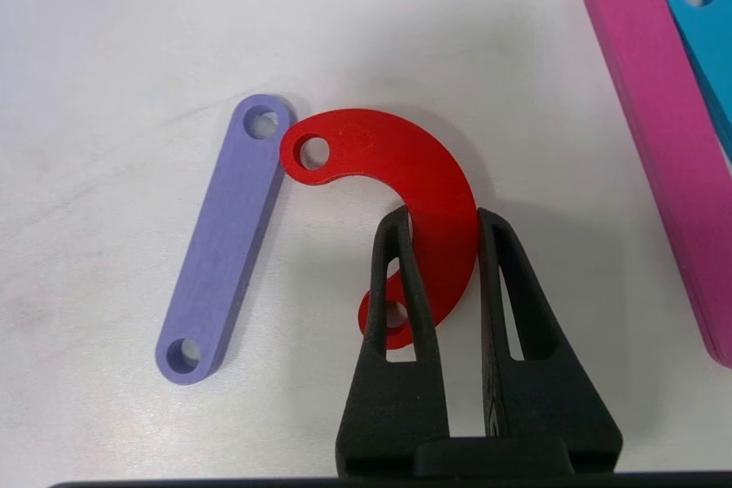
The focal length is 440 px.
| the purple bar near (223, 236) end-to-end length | 0.089 metres |
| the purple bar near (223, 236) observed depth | 0.127 metres |
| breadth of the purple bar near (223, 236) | 0.020 metres |
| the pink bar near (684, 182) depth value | 0.119 metres |
